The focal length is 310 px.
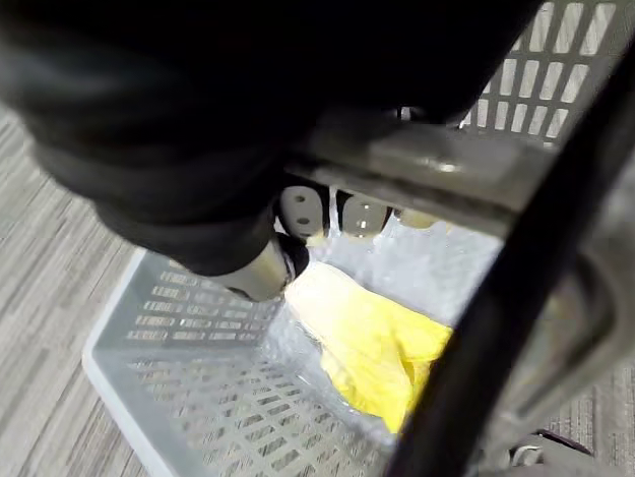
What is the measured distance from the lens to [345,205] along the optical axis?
0.318 feet

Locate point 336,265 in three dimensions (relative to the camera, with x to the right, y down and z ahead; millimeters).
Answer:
(24, 35, 384)

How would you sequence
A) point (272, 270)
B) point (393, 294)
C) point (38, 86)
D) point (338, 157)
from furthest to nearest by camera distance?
1. point (393, 294)
2. point (272, 270)
3. point (338, 157)
4. point (38, 86)

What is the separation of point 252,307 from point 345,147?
328 millimetres

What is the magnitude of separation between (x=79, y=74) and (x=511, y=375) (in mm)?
78

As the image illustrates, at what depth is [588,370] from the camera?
57 mm

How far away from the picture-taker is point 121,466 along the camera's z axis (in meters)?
0.465

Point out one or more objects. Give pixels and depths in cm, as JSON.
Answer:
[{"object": "handle", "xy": [428, 167], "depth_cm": 6.0}]

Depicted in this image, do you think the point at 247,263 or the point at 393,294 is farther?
the point at 393,294

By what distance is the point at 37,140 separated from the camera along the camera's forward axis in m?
0.054

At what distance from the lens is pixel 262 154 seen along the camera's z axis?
0.065m

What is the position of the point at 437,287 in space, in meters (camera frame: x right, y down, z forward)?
(0.133, 0.054, 0.343)

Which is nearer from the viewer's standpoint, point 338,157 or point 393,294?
point 338,157

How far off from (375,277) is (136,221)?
32.8 cm

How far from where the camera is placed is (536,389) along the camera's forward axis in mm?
66

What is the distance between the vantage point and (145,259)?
258mm

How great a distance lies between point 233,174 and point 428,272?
328mm

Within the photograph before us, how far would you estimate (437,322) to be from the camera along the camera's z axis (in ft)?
1.065
